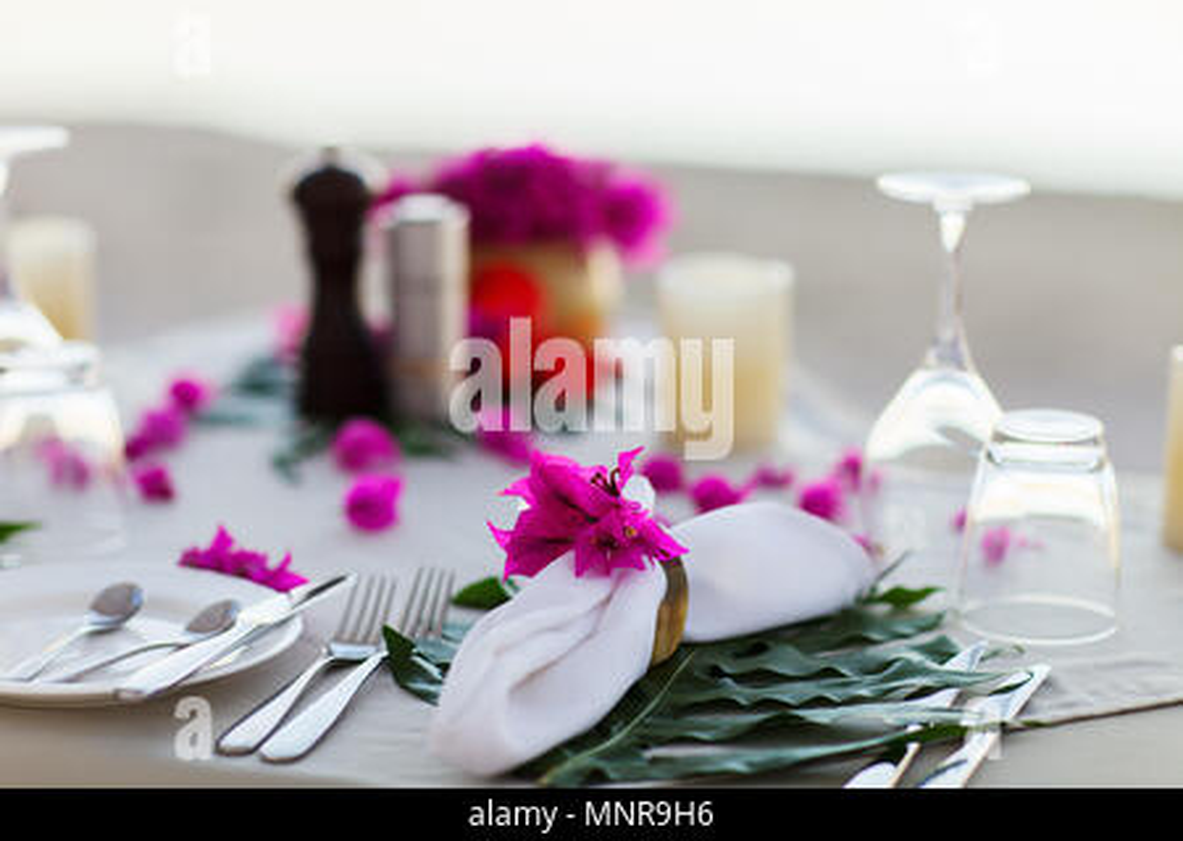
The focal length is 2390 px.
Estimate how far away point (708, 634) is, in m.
1.061
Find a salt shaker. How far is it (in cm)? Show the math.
Pixel: (427, 300)
Edge pixels: (421, 419), (427, 193)
Apparent span = √((427 - 421)² + (419 - 193)²) = 226 px
Actual span ≈ 14.3 cm
Depth = focal length · actual span / apparent span = 2390 · 14.3 / 226 = 151.2 cm
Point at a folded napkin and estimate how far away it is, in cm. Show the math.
Pixel: (613, 629)
Edge pixels: (429, 734), (845, 534)
Apparent span = √((845 - 429)² + (734 - 534)²) = 462 px
Actual span ≈ 19.1 cm
Depth = focal length · actual span / apparent span = 2390 · 19.1 / 462 = 98.8 cm
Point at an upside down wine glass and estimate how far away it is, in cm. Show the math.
Pixel: (931, 400)
Edge pixels: (916, 574), (958, 174)
Apparent span = √((958 - 916)² + (574 - 174)²) = 402 px
Actual span ≈ 20.1 cm
Depth = focal length · actual span / apparent span = 2390 · 20.1 / 402 = 119.5 cm
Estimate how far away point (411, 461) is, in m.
1.430
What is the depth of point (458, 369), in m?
1.538
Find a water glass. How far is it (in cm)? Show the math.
Pixel: (1042, 534)
Edge pixels: (1034, 642), (1050, 411)
Apparent span = √((1050 - 1034)² + (642 - 411)²) = 232 px
Actual span ≈ 11.0 cm
Depth = focal length · actual span / apparent span = 2390 · 11.0 / 232 = 113.3 cm
